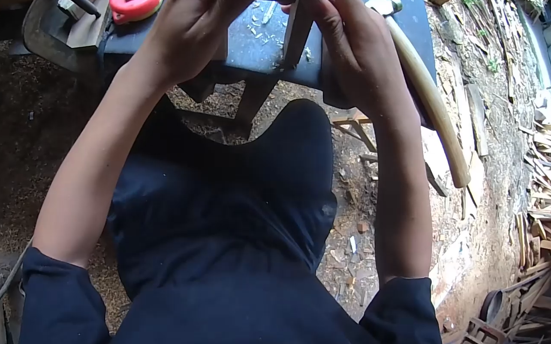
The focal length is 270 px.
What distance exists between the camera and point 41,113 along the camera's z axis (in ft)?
2.272

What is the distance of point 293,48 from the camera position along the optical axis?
0.840ft

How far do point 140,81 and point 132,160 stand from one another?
0.249 meters

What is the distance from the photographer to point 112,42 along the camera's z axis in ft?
0.790

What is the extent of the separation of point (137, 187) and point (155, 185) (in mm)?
29

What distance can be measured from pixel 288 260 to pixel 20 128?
3.494 ft

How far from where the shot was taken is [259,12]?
28.2 cm

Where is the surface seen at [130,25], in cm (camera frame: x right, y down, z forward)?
(-16.6, -18.1, 24.6)

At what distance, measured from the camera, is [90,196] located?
0.195 meters

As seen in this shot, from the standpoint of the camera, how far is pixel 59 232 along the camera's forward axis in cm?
17.7

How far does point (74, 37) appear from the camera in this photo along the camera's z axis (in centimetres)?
21.8

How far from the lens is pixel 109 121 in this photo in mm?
188

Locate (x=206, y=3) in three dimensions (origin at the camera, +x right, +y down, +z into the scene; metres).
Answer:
(-0.044, -0.122, 0.158)

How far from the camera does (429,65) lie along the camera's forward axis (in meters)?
0.339

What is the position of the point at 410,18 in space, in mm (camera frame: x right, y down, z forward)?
(240, -254, 347)

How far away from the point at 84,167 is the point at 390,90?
27.1cm

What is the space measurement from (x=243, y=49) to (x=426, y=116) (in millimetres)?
262
